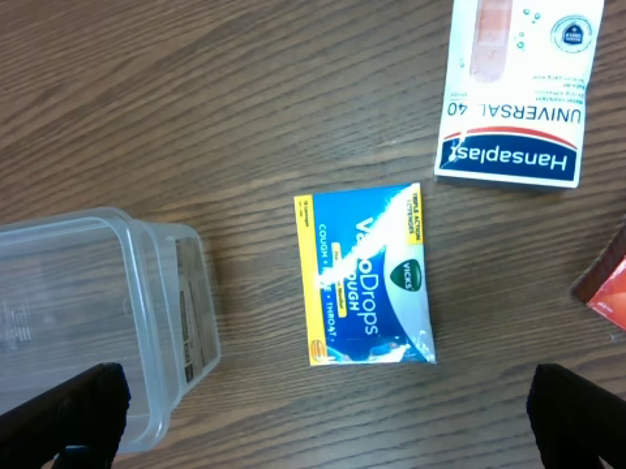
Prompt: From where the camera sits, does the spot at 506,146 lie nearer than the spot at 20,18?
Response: yes

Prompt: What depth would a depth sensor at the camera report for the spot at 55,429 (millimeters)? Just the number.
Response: 73

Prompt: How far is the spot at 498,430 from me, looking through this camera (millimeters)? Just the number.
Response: 281

